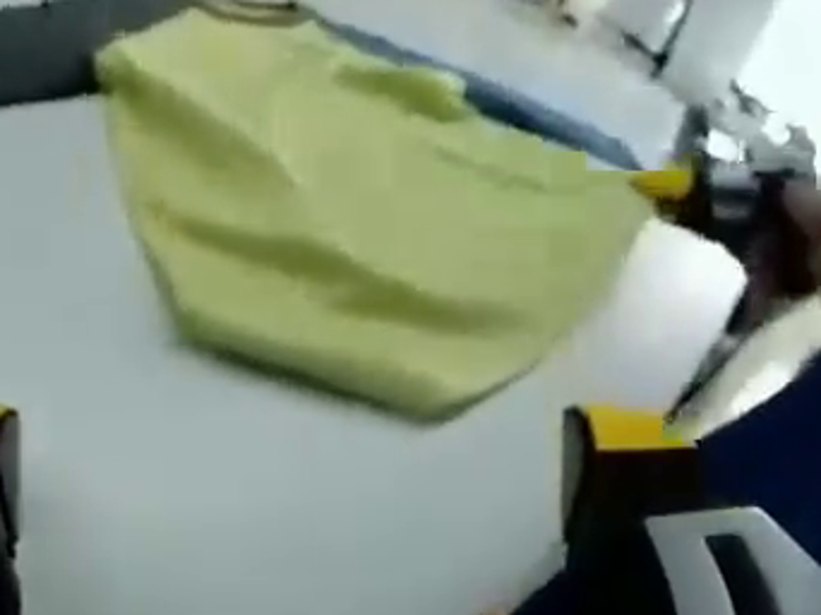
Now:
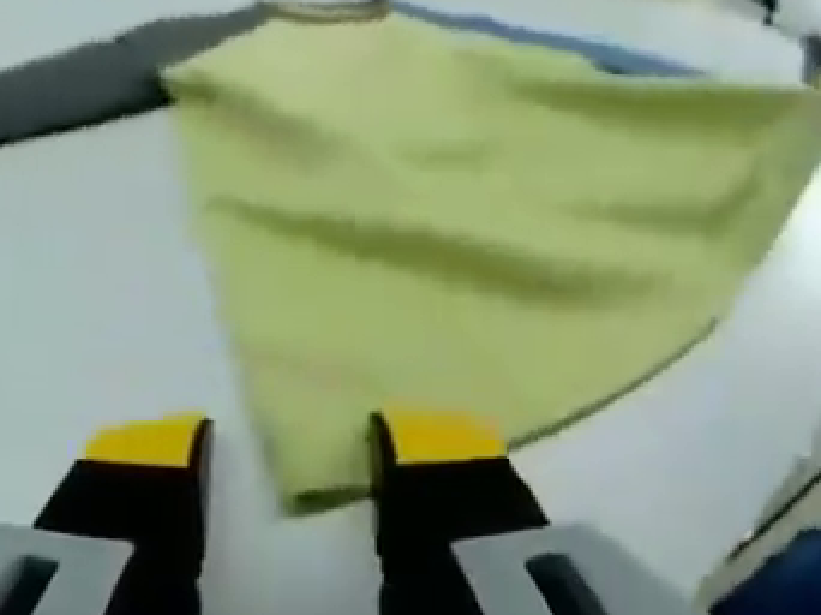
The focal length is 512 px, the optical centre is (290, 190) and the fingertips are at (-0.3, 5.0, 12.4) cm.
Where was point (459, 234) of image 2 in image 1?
[333, 254]
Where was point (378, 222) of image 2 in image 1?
[270, 235]
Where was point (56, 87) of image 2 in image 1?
out of view
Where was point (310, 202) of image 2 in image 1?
[215, 208]
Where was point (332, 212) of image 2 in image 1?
[233, 220]
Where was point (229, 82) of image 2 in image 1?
[153, 74]
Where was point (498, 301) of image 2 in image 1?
[351, 321]
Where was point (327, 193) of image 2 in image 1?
[229, 199]
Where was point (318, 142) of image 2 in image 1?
[225, 146]
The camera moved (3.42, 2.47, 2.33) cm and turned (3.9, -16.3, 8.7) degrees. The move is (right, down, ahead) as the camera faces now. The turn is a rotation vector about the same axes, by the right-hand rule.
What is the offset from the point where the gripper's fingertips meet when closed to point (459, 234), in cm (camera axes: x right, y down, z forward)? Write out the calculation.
Match in image 1: (333, 254)
Lens distortion: too large to triangulate
Depth ≈ 17.7 cm
Right of the camera ≈ 6.1 cm
Down from the camera ≈ 1.6 cm
From the fingertips = (right, down, depth) − fingertips = (6.1, 1.6, 17.7) − (-0.3, 5.0, 12.4) = (6.4, -3.4, 5.3) cm
Between the fingers? no
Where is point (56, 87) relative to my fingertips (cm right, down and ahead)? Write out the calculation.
Match in image 1: out of view, so can't triangulate
Depth ≈ 30.5 cm
Right of the camera ≈ -15.3 cm
Down from the camera ≈ -6.7 cm
From the fingertips = (right, down, depth) − fingertips = (-15.3, -6.7, 30.5) − (-0.3, 5.0, 12.4) = (-15.0, -11.7, 18.1) cm
Between the fingers? no
